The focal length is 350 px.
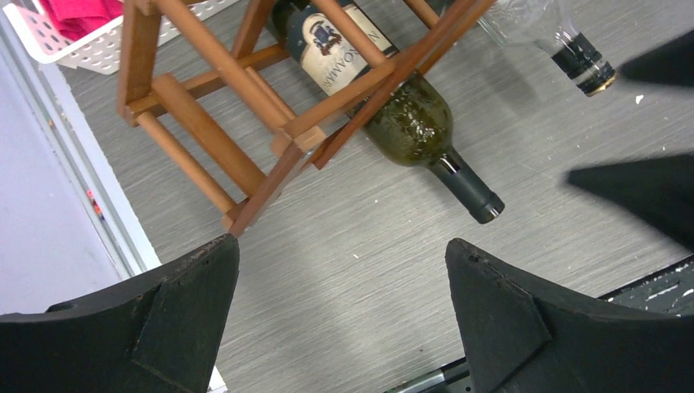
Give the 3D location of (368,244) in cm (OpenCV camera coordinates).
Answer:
(2.6, 5.4, 42.0)

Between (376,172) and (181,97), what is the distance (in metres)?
0.223

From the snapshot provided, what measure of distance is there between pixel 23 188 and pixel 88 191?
6.2cm

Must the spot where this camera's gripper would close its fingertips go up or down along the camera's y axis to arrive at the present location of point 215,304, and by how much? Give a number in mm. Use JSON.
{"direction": "down", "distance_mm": 19}

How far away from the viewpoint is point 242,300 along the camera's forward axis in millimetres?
432

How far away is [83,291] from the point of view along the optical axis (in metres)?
0.418

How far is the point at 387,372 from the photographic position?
0.432 m

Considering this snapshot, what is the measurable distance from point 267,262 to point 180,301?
33.7 cm

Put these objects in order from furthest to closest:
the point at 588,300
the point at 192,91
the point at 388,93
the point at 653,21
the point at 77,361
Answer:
the point at 653,21, the point at 192,91, the point at 388,93, the point at 588,300, the point at 77,361

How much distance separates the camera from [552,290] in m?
0.087

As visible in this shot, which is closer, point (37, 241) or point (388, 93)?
point (388, 93)

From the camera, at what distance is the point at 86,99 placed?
419 mm

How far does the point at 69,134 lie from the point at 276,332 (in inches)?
14.07

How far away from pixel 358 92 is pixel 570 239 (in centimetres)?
33.8

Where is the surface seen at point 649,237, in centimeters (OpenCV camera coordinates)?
(35.1, 4.5, 40.5)

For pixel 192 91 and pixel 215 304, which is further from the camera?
pixel 192 91

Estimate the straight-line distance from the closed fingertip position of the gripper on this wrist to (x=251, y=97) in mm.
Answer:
91

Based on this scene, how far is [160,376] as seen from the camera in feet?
0.287

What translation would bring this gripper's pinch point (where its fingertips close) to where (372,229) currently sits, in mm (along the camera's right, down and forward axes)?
(33, 18, 269)

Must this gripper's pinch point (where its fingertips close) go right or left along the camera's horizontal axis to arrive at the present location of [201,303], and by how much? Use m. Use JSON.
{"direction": "left", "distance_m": 0.043}

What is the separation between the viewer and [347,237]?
0.420 metres

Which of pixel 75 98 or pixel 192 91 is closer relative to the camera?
pixel 192 91

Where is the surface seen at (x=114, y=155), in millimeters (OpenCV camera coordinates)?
(-281, -53, 423)

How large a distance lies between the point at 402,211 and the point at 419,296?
105 millimetres

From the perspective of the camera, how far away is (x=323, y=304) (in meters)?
0.428

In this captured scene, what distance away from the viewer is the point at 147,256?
1.435 feet

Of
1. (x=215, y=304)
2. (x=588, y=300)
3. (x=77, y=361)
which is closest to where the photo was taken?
(x=77, y=361)
